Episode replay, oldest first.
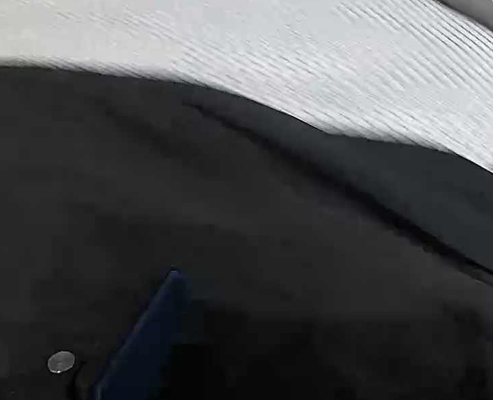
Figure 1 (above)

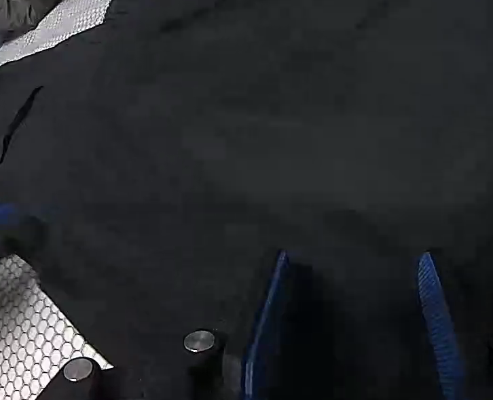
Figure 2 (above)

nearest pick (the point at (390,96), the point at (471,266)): The point at (471,266)
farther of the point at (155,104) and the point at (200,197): The point at (155,104)
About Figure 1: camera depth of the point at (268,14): 296 mm
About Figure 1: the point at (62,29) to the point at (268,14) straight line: 166 mm
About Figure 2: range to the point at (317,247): 136 mm
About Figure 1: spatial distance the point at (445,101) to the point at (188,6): 206 mm
